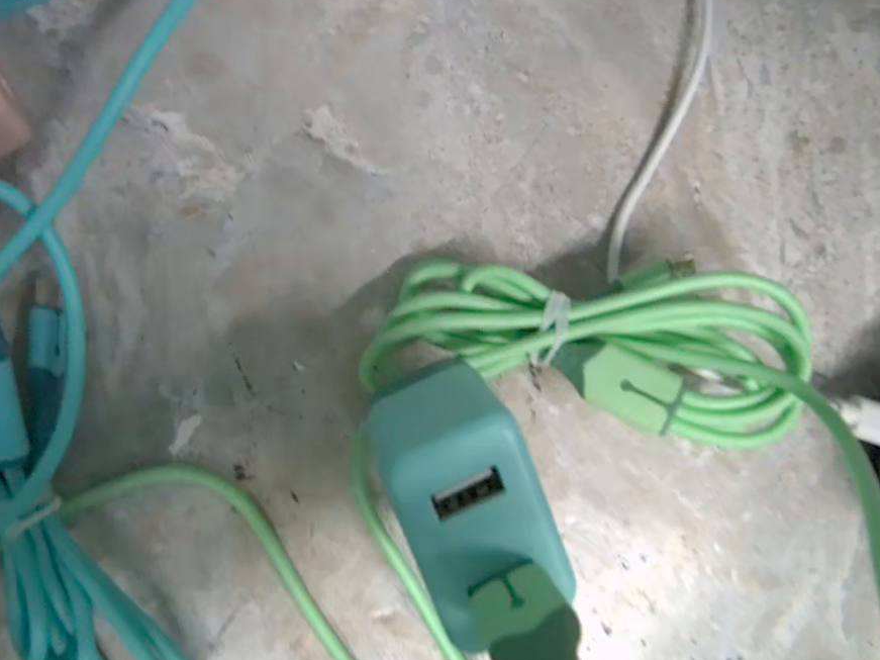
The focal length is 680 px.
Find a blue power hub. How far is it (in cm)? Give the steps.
Position in the image: (446, 438)
Edges: (403, 530), (537, 474)
Size in pixels = sqrt((537 - 403)^2 + (530 - 474)^2) = 145 px
Actual size ≈ 2.8 cm
Distance from the camera = focal length * actual size / size in pixels = 680 * 2.8 / 145 = 13.1 cm
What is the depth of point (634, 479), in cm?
18.9
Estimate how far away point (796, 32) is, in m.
0.20
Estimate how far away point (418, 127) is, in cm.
18.2
